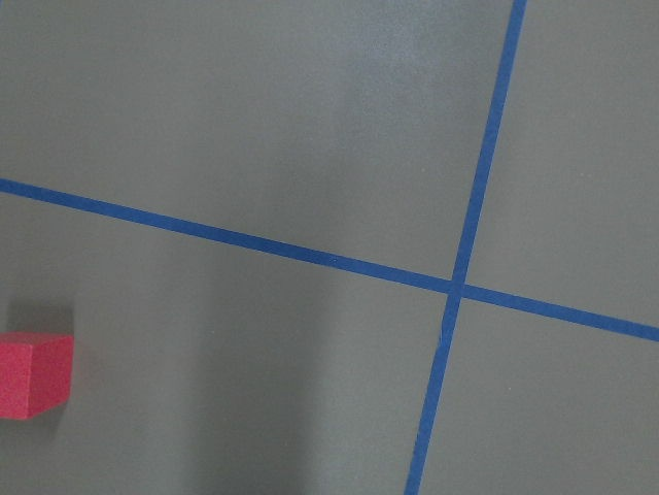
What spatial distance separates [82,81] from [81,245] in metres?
0.13

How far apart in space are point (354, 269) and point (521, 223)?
129 mm

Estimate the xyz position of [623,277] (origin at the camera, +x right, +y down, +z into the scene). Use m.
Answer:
(0.217, 0.024, 0.350)

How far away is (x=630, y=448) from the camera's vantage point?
0.35 metres

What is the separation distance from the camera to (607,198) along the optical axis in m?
0.35

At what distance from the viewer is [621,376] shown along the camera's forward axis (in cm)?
34.8

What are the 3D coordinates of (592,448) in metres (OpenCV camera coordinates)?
(0.193, 0.148, 0.347)

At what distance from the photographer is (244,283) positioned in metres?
0.36

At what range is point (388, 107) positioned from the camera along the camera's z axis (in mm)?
360

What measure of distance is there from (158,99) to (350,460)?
12.17 inches

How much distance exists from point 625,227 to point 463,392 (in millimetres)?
171

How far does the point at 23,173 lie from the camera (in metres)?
0.37

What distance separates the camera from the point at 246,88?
1.193ft

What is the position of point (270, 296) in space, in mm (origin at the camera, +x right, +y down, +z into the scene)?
(-45, 38, 358)

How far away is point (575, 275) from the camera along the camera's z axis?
35.1 cm

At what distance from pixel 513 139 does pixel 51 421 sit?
0.41 m

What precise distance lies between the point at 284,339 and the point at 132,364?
0.12 meters

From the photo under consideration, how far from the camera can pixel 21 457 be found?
0.36m
